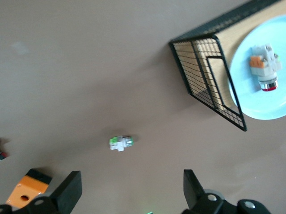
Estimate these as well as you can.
<question>How far away from the viewer does the button at x=264, y=69 sit (mm)?</question>
<answer>286 mm</answer>
<question>What left-right and up-down translation of the end effector aligns it with the plate at x=254, y=105, leaving depth alone (mm)?</question>
<answer>right 228 mm, up 54 mm</answer>
<question>How should I move — left/right, up/down — so the gripper aims at the button at x=264, y=69 (mm)?</question>
<answer>right 211 mm, up 117 mm</answer>
<question>Forward gap along the tool axis between gripper tips and the plate at x=254, y=105 (mm)?</question>
<answer>181 mm</answer>
